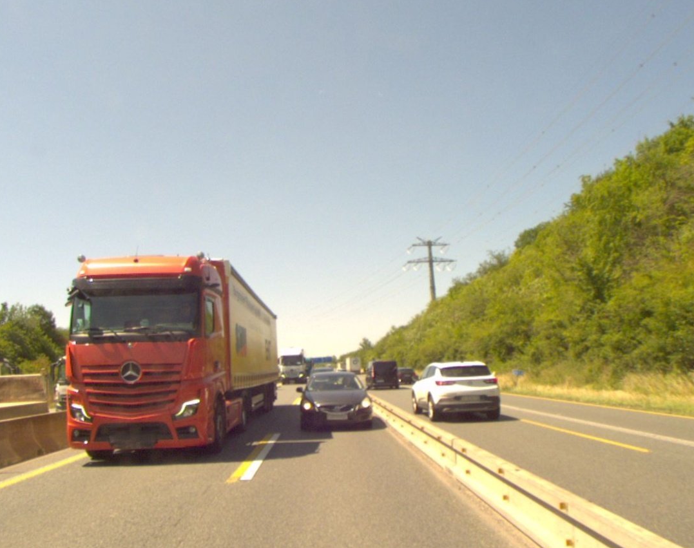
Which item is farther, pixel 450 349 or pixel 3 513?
pixel 450 349

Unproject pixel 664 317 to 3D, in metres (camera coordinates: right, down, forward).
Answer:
(11.29, 1.69, 21.63)

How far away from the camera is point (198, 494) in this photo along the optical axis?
759cm

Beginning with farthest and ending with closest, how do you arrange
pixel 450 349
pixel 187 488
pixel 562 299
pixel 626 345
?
pixel 450 349
pixel 562 299
pixel 626 345
pixel 187 488

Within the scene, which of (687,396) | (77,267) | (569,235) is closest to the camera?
(77,267)

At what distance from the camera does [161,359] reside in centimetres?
967

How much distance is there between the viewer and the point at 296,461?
10.1 meters

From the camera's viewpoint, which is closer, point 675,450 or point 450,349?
point 675,450

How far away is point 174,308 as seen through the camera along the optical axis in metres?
11.9

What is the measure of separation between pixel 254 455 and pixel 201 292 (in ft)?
11.1

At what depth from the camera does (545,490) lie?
7.31 metres

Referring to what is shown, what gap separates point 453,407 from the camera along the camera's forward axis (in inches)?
523

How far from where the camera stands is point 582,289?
29972mm

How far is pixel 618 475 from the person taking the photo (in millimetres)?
8027

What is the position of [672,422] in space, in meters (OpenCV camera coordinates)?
(7.87, 3.68, 14.24)

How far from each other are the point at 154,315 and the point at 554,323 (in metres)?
26.0

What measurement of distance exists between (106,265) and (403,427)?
701 centimetres

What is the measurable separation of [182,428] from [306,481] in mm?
2523

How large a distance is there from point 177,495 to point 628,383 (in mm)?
21283

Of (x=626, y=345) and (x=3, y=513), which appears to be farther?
(x=626, y=345)

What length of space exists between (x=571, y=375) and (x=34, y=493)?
87.9 feet

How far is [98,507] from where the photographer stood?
6.97 m

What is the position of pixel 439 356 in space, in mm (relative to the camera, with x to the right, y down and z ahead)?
(9304, 8719, 60410)
